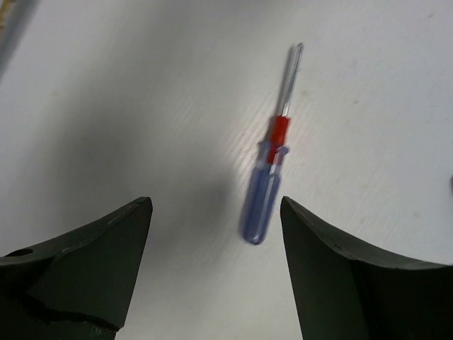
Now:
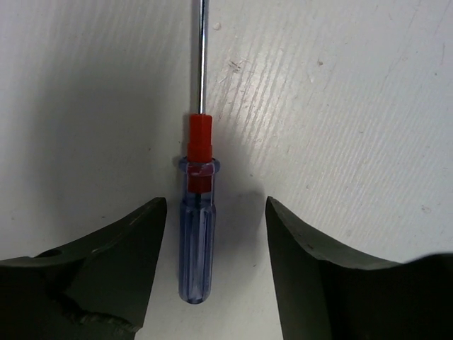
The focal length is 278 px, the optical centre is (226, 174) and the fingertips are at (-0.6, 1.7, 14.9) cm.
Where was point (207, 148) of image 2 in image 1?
[282, 138]
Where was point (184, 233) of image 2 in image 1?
[258, 190]
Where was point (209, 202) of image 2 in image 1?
[278, 173]
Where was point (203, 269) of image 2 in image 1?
[265, 219]
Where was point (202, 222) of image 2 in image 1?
[270, 185]
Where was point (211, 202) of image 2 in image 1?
[279, 173]
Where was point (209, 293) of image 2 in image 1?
[264, 238]
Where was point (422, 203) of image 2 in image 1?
[415, 210]
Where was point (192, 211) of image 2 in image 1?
[266, 176]
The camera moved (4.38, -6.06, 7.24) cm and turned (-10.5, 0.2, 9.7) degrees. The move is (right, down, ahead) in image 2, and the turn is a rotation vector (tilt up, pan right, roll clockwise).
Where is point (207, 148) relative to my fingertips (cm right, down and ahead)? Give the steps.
In image 1: (282, 138)
Lens distortion: small
Corrected for the turn = (282, 138) rotated by (10.5, -0.2, -9.7) degrees = (272, 75)
Disparity in y = 75 - 148 = -73 px
Pixels from centre = 75 - 174 = -99 px
Depth = (focal length * move down - pixels from centre * move ahead) / disparity = (278 * (-6.06) - (-99) * 7.24) / (-73) = (-1684.68 - (-716.76)) / (-73) = -967.92 / (-73) = 13.3 cm
Right of the camera = (x - centre x) * depth / focal length = (207 - 226) * 13.3 / 278 = -0.9 cm
Down from the camera = (y - centre y) * depth / focal length = (148 - 174) * 13.3 / 278 = -1.2 cm
Offset = (right, down, depth) - fingertips = (-0.9, -1.2, 13.3) - (-0.6, 1.7, 14.9) = (-0.3, -2.9, -1.6) cm
Between the fingers? no
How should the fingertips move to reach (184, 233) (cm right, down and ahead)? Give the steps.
In image 1: (258, 190)
Lens distortion: small
Corrected for the turn = (258, 190) rotated by (10.5, -0.2, -9.7) degrees = (255, 133)
Disparity in y = 133 - 233 = -100 px
Pixels from centre = 133 - 174 = -41 px
Depth = (focal length * move down - pixels from centre * move ahead) / disparity = (278 * (-6.06) - (-41) * 7.24) / (-100) = (-1684.68 - (-296.84)) / (-100) = -1387.84 / (-100) = 13.9 cm
Right of the camera = (x - centre x) * depth / focal length = (184 - 226) * 13.9 / 278 = -2.1 cm
Down from the camera = (y - centre y) * depth / focal length = (233 - 174) * 13.9 / 278 = 3.0 cm
Offset = (right, down, depth) - fingertips = (-2.1, 3.0, 13.9) - (-0.6, 1.7, 14.9) = (-1.5, 1.3, -1.0) cm
Between the fingers? yes
